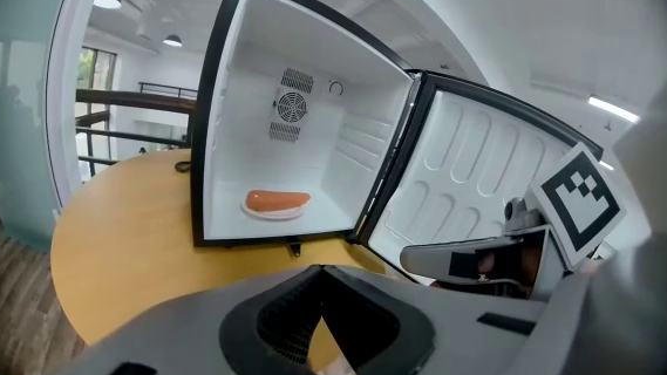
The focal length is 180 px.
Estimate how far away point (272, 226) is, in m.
0.385
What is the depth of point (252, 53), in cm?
35.8
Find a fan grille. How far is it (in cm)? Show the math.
Location: (291, 104)
Edges: (291, 93), (291, 122)
Apparent size = 122 - 93 = 29 px
Actual size ≈ 8.1 cm
Distance from the camera = focal length * actual size / apparent size = 180 * 8.1 / 29 = 50.3 cm
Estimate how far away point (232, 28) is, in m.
0.178
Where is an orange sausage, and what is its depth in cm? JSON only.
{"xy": [263, 200], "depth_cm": 39.8}
